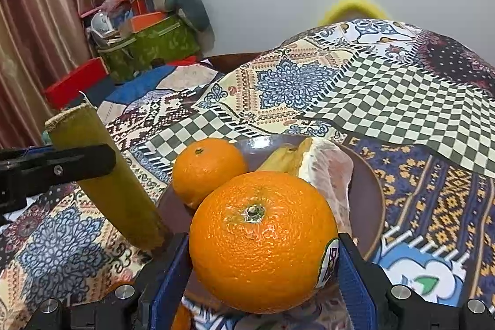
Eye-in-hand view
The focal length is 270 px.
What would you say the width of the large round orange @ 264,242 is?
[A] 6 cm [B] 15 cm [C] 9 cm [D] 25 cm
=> [A] 6 cm
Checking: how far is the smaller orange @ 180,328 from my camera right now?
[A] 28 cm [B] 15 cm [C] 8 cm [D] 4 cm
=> [B] 15 cm
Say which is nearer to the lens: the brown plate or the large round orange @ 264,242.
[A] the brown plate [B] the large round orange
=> [B] the large round orange
